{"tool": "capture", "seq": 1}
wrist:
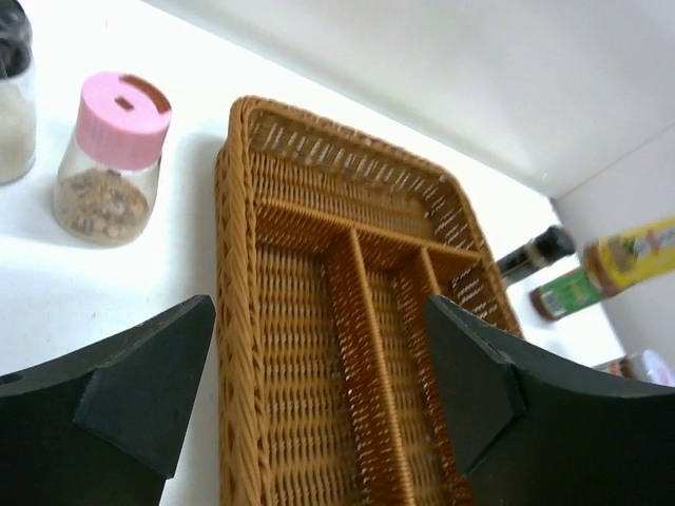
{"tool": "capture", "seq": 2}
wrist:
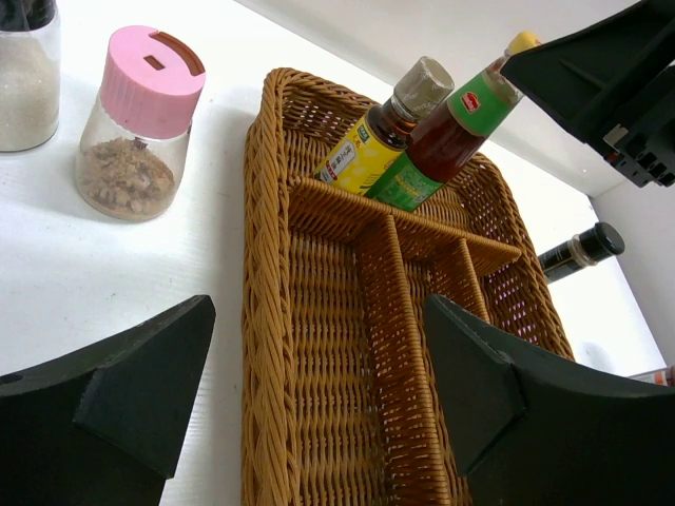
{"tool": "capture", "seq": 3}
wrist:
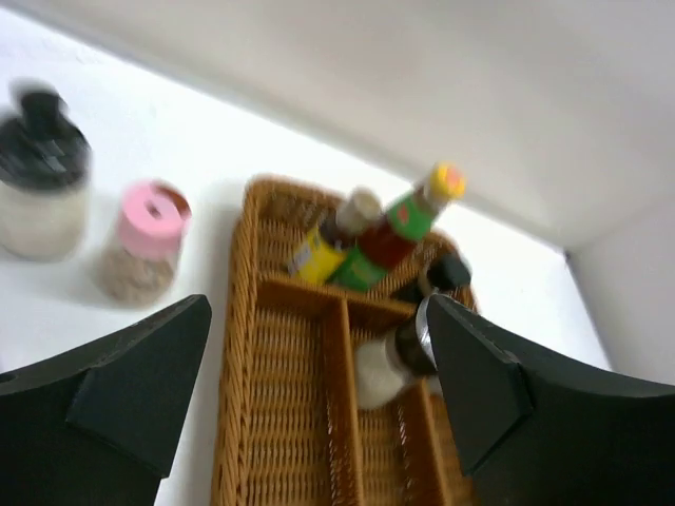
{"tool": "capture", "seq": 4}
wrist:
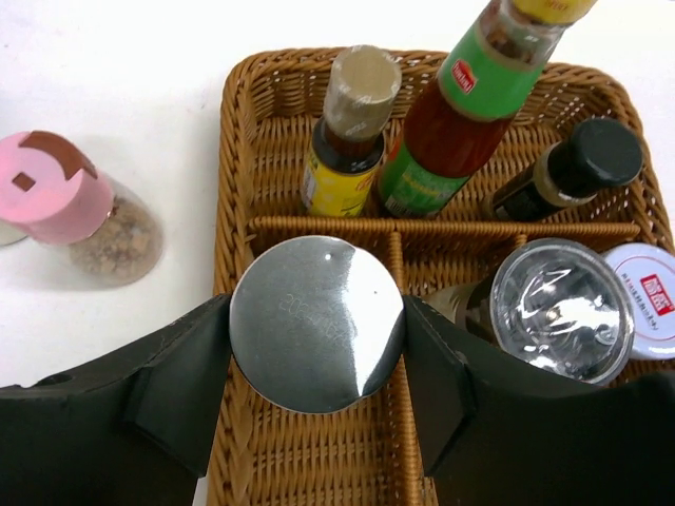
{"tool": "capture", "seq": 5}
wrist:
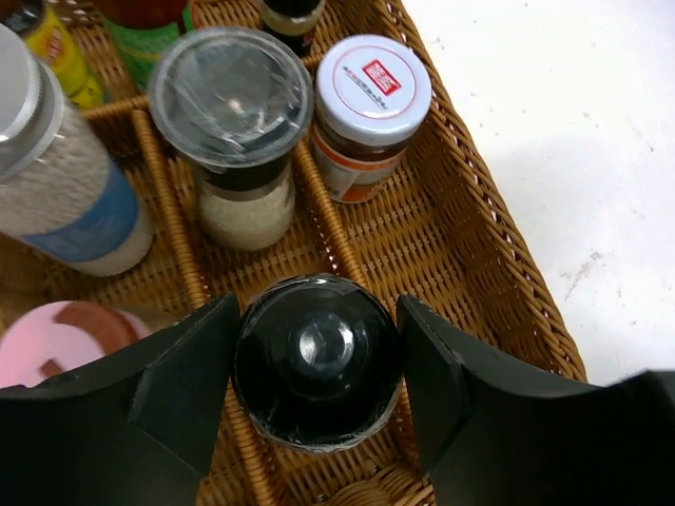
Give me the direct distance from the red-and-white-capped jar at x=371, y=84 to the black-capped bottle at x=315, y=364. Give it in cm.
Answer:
15.4
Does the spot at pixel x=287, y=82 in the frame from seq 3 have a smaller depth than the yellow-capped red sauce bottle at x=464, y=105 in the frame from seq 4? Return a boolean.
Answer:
False
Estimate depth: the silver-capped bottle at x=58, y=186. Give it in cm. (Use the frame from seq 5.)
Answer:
15.6
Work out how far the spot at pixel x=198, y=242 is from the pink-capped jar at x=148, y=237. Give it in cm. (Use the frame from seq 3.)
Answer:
13.7
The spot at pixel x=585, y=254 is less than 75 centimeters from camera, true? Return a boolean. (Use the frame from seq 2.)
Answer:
True
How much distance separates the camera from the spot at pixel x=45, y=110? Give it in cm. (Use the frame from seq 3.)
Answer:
24.8
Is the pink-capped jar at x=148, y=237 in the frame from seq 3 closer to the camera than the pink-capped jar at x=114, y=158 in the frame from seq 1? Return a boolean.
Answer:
False
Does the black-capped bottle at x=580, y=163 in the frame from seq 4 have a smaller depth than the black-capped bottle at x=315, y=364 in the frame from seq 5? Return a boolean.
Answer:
False
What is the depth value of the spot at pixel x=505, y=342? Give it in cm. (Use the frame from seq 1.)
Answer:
9.4
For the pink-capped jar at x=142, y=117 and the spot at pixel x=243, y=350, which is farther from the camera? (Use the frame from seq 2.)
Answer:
spot at pixel x=243, y=350
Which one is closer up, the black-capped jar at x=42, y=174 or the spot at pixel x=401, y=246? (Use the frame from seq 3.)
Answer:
black-capped jar at x=42, y=174
